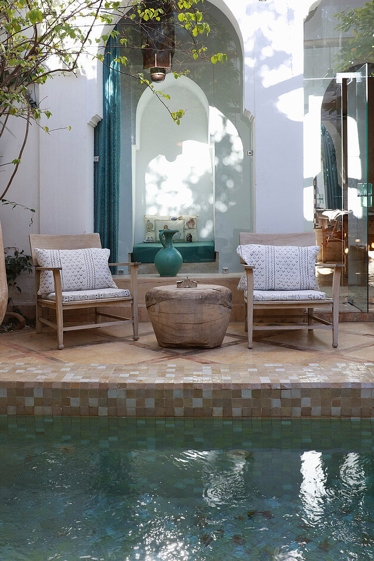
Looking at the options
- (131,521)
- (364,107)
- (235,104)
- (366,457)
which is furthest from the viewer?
(235,104)

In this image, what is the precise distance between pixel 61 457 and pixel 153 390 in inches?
25.6

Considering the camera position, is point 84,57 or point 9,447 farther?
point 84,57

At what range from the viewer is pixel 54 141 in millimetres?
5570

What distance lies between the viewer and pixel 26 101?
5359 mm

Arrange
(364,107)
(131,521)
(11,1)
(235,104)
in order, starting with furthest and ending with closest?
(235,104), (364,107), (11,1), (131,521)

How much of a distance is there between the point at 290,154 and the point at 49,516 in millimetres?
4412

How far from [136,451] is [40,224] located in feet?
11.1

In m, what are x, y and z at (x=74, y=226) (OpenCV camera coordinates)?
(-1.12, -0.54, 5.64)

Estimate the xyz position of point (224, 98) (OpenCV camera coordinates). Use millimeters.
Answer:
(482, -2323, 7231)

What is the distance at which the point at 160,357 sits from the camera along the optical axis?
4.07 m

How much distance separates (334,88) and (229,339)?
3017 mm

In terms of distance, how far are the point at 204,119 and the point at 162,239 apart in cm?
328

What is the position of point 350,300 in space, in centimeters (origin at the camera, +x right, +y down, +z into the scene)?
(166, 20, 585)

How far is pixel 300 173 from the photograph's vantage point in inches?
225

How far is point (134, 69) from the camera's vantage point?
7.19 m

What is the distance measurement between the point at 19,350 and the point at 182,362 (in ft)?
4.34

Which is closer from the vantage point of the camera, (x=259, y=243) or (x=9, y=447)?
(x=9, y=447)

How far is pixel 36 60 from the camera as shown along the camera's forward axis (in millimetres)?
4842

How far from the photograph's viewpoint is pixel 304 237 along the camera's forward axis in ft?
17.1

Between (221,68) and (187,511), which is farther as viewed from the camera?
(221,68)

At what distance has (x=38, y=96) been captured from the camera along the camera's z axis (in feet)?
18.3

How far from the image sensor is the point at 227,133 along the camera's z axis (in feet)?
23.3
